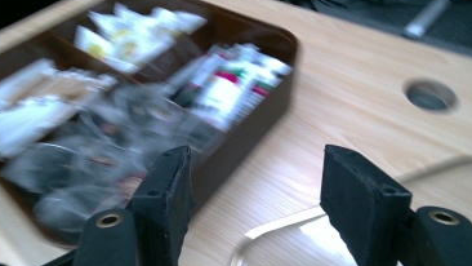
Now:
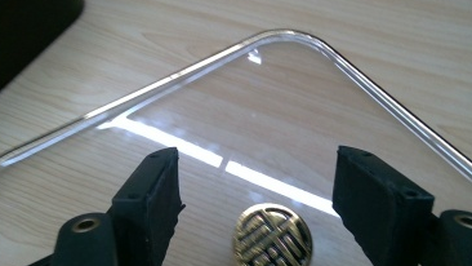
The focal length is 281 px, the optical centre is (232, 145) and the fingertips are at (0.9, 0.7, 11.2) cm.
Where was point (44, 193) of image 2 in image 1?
out of view
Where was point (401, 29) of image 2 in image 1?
out of view
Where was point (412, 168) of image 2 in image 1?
out of view
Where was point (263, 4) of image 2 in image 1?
[452, 123]
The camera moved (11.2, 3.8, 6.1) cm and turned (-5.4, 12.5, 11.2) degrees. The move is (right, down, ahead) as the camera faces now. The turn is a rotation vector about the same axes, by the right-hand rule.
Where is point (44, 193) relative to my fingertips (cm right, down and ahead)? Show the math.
Match in image 1: out of view, so can't triangulate
Estimated depth ≈ 15.4 cm
Right of the camera = (x - centre x) * depth / focal length = (44 - 232) * 15.4 / 281 = -10.3 cm
Down from the camera = (y - centre y) * depth / focal length = (193 - 145) * 15.4 / 281 = 2.6 cm
From the fingertips = (right, down, depth) - fingertips = (-10.3, 2.6, 15.4) - (0.9, 0.7, 11.2) = (-11.2, 1.9, 4.2) cm
Would the fingertips close on that exact spot? no
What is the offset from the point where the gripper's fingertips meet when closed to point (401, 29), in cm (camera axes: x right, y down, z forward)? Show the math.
Match in image 1: out of view, so can't triangulate
Estimated depth ≈ 22.5 cm
Right of the camera = (x - centre x) * depth / focal length = (401 - 232) * 22.5 / 281 = 13.5 cm
Down from the camera = (y - centre y) * depth / focal length = (29 - 145) * 22.5 / 281 = -9.3 cm
From the fingertips = (right, down, depth) - fingertips = (13.5, -9.3, 22.5) - (0.9, 0.7, 11.2) = (12.6, -10.0, 11.3) cm
Would the fingertips close on that exact spot? no
